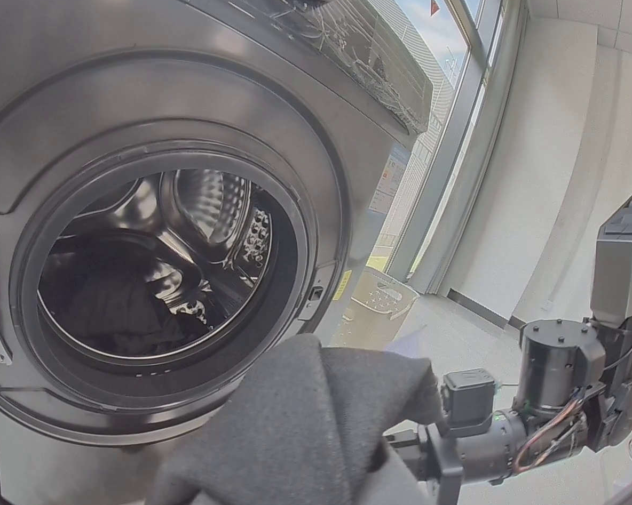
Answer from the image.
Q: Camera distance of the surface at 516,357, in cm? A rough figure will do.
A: 161 centimeters.
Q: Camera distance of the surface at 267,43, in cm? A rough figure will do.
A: 19 centimeters.
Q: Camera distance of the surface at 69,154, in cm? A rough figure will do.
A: 14 centimeters.
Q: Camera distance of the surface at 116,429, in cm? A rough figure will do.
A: 26 centimeters.
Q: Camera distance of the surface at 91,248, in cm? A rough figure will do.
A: 40 centimeters.
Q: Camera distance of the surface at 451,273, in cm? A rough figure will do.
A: 233 centimeters.
